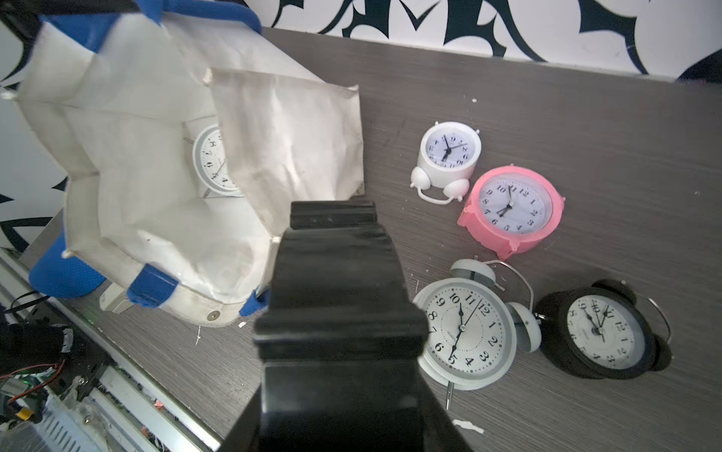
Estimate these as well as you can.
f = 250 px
the point at x=215, y=32 or the point at x=490, y=167 nearer to camera

the point at x=215, y=32

the point at x=535, y=87 or the point at x=99, y=18 nearer to camera

the point at x=99, y=18

Where along the depth axis is the point at x=186, y=48, counting from the camera?

approx. 19.9 centimetres

